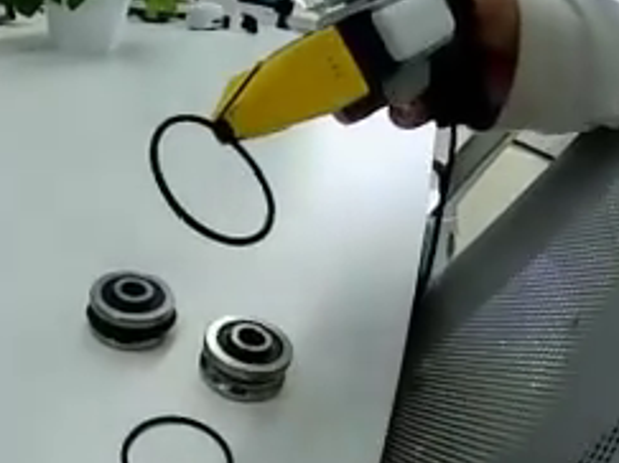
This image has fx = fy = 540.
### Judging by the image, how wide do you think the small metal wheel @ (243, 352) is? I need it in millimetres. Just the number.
40

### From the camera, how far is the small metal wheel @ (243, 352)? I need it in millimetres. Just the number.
242

